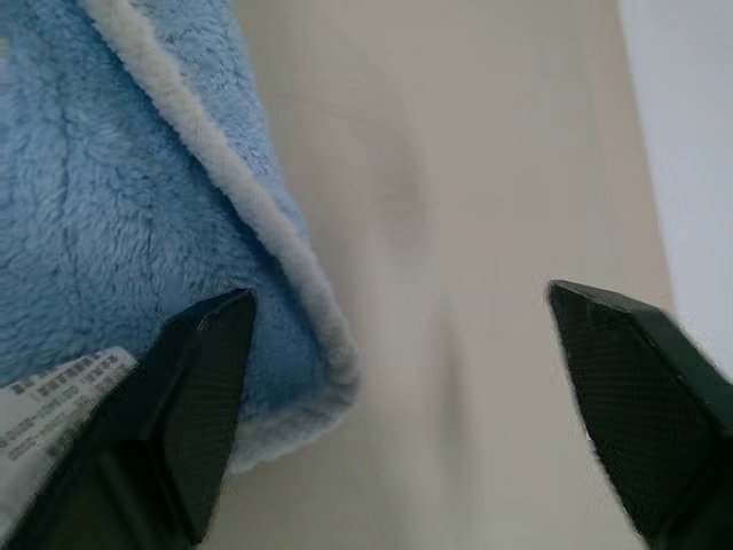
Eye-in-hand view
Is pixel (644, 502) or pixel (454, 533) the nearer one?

Pixel (644, 502) is in front.

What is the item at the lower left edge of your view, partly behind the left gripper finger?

It is a white tag with small dark print on it.

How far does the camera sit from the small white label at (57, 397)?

About 0.067 m.

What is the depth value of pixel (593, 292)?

Looks like 0.087 m.

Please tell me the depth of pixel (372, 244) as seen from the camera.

Maybe 0.135 m.

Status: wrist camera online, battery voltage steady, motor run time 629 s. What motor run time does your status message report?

629 s

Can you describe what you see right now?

Two dark gripper fingers are open over a pale surface, with a fluffy blue cloth with light piping and a white printed tag on the left.

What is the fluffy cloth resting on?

It is resting on a plain, pale beige surface.

